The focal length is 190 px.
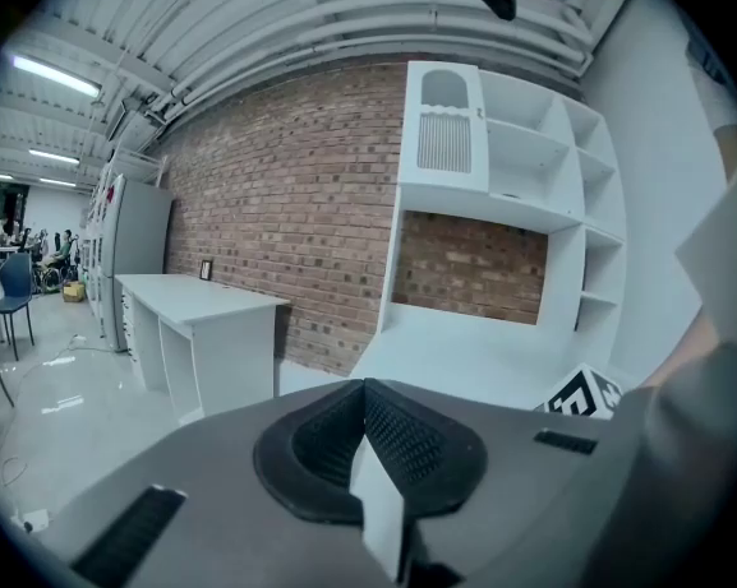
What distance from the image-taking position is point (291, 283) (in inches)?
41.68

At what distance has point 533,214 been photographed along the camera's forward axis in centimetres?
56.5

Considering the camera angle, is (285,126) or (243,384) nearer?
(243,384)

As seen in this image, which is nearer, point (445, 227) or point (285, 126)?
point (445, 227)

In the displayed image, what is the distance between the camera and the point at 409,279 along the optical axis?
92.1cm

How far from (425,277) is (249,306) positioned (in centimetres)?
81.6

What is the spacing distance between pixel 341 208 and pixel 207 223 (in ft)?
3.74

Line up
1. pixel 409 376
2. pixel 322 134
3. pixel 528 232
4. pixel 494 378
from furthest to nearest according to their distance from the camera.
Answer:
pixel 322 134
pixel 528 232
pixel 494 378
pixel 409 376

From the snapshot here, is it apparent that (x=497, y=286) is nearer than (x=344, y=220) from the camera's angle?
Yes

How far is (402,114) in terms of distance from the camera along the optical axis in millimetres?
838

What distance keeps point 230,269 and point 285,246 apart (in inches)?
19.51

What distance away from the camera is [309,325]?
105.6 centimetres

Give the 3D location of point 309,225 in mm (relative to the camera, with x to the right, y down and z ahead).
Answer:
(-326, -384, 1007)

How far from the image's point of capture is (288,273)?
3.473ft

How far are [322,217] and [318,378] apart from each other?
922 millimetres

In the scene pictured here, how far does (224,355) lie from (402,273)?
877 mm

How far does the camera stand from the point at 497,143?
60.1cm

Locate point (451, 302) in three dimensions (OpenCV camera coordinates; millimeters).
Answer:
(399, 44, 886)

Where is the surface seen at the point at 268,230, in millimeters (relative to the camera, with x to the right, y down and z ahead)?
(-609, -391, 1065)

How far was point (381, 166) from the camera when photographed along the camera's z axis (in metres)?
0.90

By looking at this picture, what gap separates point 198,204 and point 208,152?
0.50 metres

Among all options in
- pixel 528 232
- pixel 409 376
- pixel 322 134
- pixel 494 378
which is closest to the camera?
pixel 409 376

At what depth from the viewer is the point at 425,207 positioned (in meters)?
0.77
